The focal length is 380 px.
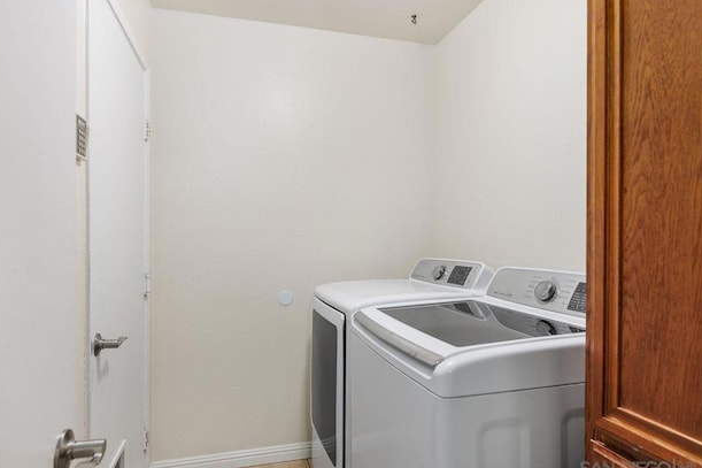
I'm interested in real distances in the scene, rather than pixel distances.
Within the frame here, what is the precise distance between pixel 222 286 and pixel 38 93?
161cm

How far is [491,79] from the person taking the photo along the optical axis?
190 centimetres

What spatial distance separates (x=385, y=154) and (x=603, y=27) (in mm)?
1666

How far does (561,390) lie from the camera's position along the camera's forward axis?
35.2 inches

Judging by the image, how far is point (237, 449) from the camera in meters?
2.10

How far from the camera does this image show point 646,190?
0.64m

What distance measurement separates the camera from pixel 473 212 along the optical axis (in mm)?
2035

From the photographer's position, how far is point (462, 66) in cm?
215

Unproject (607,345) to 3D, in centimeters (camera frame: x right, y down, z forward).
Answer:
(48, 21, 71)

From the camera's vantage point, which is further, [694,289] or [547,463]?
[547,463]

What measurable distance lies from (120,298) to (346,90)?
163cm

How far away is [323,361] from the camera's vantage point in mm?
1724

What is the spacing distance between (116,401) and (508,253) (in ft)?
5.49

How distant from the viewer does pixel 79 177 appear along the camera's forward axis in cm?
103

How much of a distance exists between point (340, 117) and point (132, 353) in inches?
63.4

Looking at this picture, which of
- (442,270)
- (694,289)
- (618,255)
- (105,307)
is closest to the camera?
(694,289)

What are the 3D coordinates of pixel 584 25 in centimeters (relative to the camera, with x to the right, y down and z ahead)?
(83, -74, 138)

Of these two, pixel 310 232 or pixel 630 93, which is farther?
pixel 310 232

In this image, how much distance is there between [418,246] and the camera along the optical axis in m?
2.40

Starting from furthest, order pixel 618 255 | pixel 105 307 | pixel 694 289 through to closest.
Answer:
pixel 105 307
pixel 618 255
pixel 694 289

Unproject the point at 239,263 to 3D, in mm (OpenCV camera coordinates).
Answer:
(-619, 166, 2129)

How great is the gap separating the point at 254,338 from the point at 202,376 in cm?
33
